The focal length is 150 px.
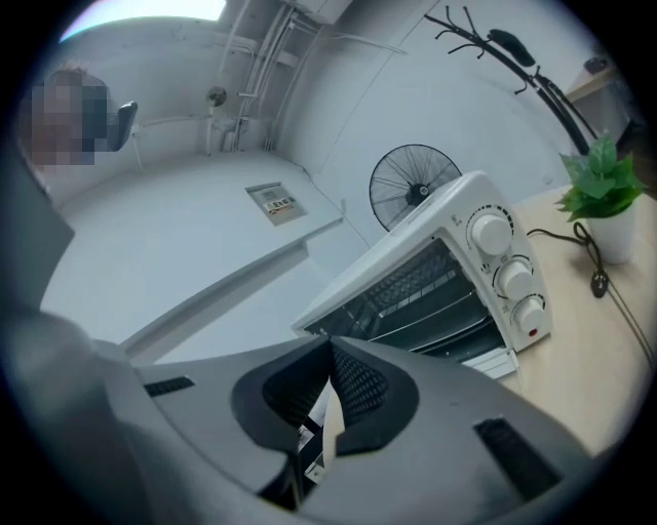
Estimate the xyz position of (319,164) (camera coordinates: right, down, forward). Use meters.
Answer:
(-0.111, -1.169, 1.781)

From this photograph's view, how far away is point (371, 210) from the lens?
65.05 inches

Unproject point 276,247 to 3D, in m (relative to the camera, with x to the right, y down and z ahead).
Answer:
(-0.414, -0.075, 1.196)

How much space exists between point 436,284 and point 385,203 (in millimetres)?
1004

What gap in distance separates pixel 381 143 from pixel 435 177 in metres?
0.725

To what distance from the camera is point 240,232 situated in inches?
44.00

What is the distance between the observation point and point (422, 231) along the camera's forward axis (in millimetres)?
147

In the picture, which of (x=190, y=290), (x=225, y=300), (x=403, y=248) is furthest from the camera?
(x=225, y=300)

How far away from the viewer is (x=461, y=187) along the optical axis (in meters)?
0.115

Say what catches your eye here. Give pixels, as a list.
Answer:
- wire rack [417,285]
- baking tray [440,331]
- dark cable [605,276]

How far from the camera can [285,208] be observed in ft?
5.004

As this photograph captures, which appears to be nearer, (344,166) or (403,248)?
(403,248)

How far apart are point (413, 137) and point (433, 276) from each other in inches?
56.12

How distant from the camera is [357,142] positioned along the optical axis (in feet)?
4.591

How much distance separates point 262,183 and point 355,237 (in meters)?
1.226

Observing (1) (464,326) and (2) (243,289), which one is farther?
(2) (243,289)

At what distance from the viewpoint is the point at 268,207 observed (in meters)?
1.429

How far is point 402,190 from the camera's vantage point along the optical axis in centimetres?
107.3
